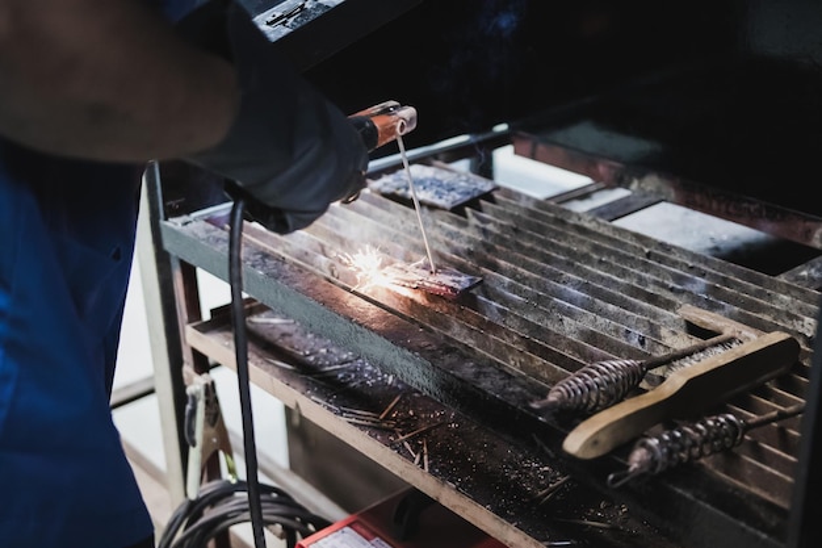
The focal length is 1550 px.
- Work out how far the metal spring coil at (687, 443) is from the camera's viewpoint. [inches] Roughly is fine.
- 57 inches
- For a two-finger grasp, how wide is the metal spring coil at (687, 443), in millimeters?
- 34 millimeters
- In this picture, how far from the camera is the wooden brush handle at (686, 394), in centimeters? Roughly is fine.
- 149 centimeters
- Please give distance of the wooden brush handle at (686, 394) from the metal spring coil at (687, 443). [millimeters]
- 71 millimeters
